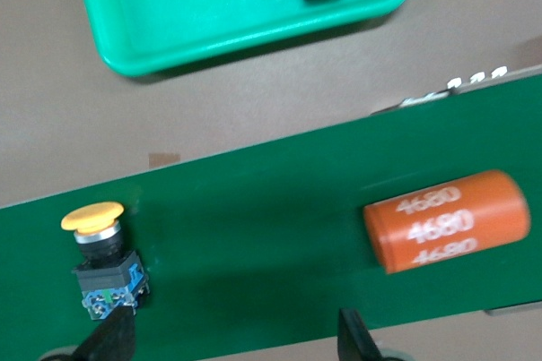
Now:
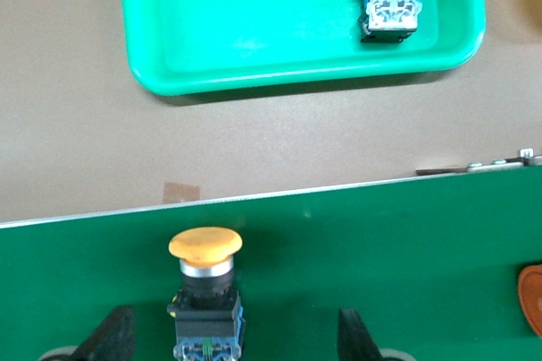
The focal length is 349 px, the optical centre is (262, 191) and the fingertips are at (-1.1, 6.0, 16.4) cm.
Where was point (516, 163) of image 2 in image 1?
[442, 94]
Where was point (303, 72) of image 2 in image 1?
[254, 36]
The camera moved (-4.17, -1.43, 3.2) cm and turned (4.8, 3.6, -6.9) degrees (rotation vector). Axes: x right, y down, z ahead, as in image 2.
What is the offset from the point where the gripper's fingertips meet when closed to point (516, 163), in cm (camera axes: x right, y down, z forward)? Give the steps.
In image 1: (442, 94)
Lens distortion: small
With the camera's turn undone = (442, 94) rotated by (-4.8, -3.6, 6.9) degrees = (420, 147)
Shift in x = 420 - 516 = -96 px
Pixels from centre = 420 - 262 = 158 px
Depth = (focal length * move right - pixels from centre * move ahead) / shift = (349 * (-4.17) - 158 * 3.2) / (-96) = (-1455.33 - 505.6) / (-96) = -1960.93 / (-96) = 20.4 cm
Right of the camera: about 15.0 cm
Down from the camera: about -1.7 cm
From the fingertips = (right, down, depth) - fingertips = (15.0, -1.7, 20.4) - (-1.1, 6.0, 16.4) = (16.1, -7.7, 4.0) cm
Between the fingers? no
